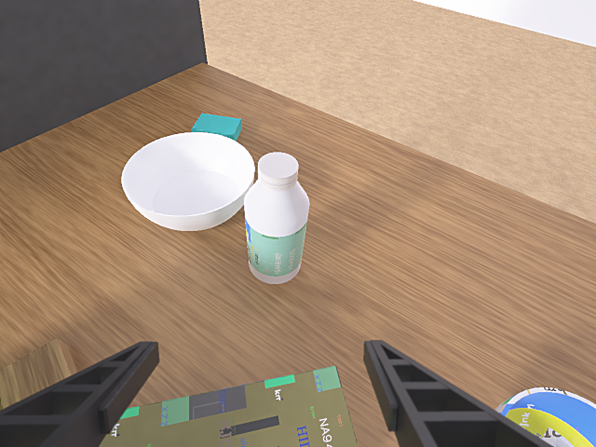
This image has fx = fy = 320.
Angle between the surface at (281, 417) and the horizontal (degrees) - 0°
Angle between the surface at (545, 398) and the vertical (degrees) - 6°
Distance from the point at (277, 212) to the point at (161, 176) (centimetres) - 21.1 cm
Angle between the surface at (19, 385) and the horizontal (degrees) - 0°
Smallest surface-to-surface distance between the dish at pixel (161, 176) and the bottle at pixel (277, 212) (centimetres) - 2.9 cm
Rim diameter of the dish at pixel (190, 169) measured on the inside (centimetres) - 13.4 cm
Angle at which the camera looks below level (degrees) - 50°
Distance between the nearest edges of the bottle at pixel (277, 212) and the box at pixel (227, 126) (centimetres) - 17.8 cm
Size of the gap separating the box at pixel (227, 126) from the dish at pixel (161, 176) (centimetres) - 5.4 cm
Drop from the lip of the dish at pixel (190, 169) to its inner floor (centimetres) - 4.3 cm
